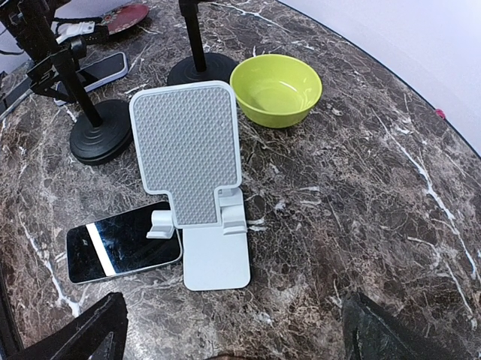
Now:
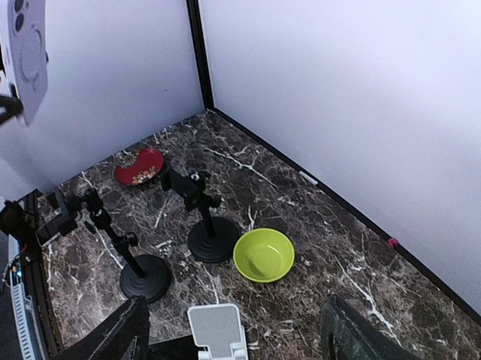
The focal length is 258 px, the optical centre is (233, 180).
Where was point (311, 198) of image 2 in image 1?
[335, 46]
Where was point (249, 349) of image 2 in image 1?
[251, 229]
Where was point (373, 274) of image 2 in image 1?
[424, 143]
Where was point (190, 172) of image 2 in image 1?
[180, 19]
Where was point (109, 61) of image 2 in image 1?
out of view
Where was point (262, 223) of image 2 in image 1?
hidden
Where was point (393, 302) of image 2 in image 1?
[452, 185]
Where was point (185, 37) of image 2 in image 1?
out of view
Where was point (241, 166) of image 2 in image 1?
[245, 13]
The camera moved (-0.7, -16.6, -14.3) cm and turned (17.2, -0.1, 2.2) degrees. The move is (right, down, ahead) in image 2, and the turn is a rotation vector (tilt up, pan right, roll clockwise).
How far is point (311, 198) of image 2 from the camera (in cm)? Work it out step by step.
Same point in image 1: (335, 46)
Lens distortion: too large to triangulate
Depth by eye ≈ 60.6 cm
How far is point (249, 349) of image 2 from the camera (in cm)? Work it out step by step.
Same point in image 1: (251, 229)
Lens distortion: too large to triangulate
Depth by eye ≈ 38.4 cm
